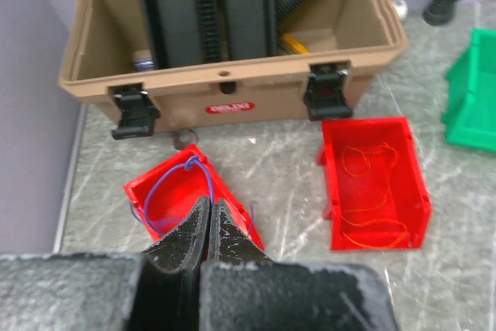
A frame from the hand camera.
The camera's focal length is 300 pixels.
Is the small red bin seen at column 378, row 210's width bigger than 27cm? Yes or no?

no

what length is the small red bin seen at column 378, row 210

about 18.1cm

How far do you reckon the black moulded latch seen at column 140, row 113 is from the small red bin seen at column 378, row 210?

about 37.7cm

